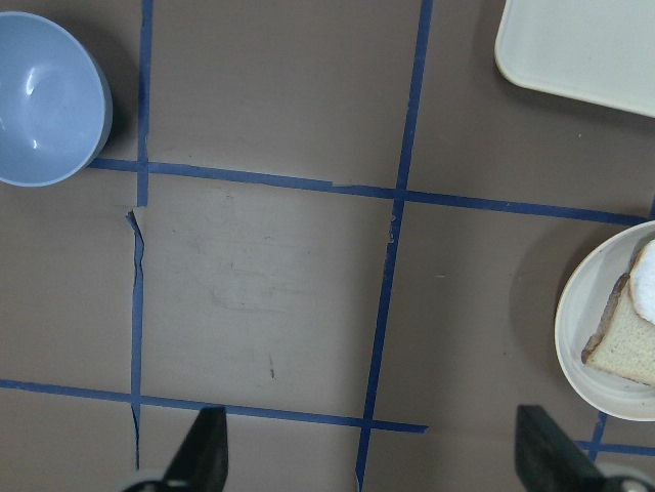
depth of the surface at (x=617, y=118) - 42.8 cm
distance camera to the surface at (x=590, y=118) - 42.8 cm
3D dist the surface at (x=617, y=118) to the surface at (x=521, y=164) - 9.3 cm
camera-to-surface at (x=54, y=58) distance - 40.9 cm
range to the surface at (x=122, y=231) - 45.3 cm
